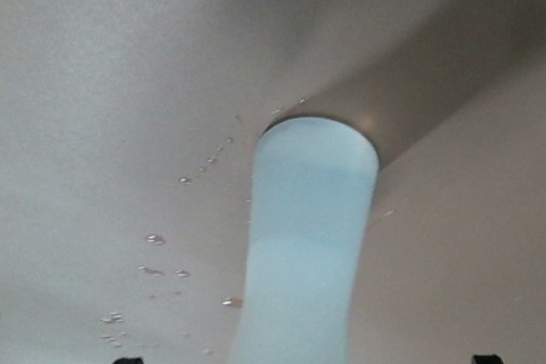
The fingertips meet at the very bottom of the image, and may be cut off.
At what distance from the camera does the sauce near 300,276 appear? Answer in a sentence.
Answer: The estimated depth of the sauce near 300,276 from the camera is 249 mm.
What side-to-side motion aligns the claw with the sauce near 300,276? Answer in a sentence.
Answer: Measured left/right from the fingertips, the sauce near 300,276 sits 10 mm to the left.
